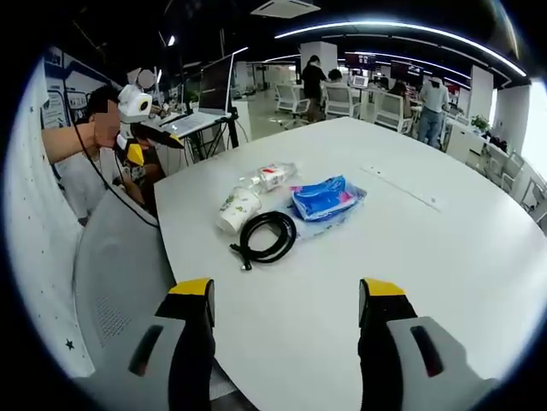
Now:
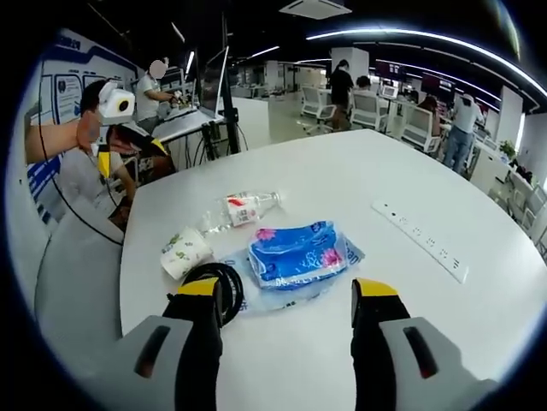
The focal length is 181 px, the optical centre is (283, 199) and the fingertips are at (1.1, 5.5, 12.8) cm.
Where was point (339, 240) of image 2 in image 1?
[348, 186]
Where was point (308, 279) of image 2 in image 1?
[334, 211]
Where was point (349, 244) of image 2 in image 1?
[356, 187]
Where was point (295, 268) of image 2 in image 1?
[324, 205]
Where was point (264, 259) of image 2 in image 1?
[304, 202]
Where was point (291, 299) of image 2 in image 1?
[327, 224]
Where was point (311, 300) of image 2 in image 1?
[340, 224]
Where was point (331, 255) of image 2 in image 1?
[344, 195]
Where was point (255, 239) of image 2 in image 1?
[292, 191]
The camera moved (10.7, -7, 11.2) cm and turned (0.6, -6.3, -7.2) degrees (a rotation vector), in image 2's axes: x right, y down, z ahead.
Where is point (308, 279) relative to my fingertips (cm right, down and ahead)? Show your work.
Same point in image 1: (334, 211)
Lens distortion: too large to triangulate
Depth ≈ 23.8 cm
Right of the camera ≈ 3.6 cm
Down from the camera ≈ 11.4 cm
From the fingertips = (right, down, depth) - fingertips = (3.6, 11.4, 23.8) - (1.1, 5.5, 12.8) = (2.5, 5.9, 11.0) cm
If I closed now, would that point be between the fingertips? no
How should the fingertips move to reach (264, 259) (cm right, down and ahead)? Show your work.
Same point in image 1: (304, 202)
Lens distortion: small
Corrected for the turn = (304, 202) rotated by (-0.6, 6.3, 7.2) degrees = (324, 208)
Parallax in x = 324 - 264 = 60 px
Pixels from centre = 324 - 283 = 41 px
Depth = (focal length × move right - pixels from centre × move ahead) / parallax = (181 × 10.7 - 41 × 11.2) / 60 = (1936.7 - 459.2) / 60 = 1477.5 / 60 = 24.6 cm
Right of the camera ≈ -2.7 cm
Down from the camera ≈ 8.6 cm
From the fingertips = (right, down, depth) - fingertips = (-2.7, 8.6, 24.6) - (1.1, 5.5, 12.8) = (-3.8, 3.1, 11.8) cm
If I closed now, would that point be between the fingertips? no
